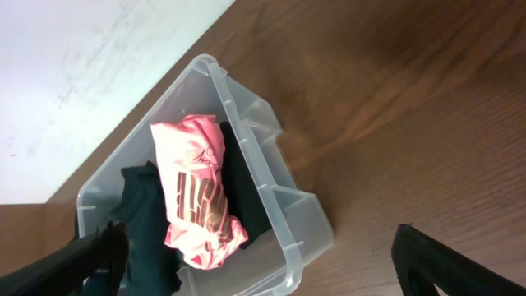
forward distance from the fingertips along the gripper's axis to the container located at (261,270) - 0.201m
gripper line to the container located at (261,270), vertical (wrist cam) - down 0.247m
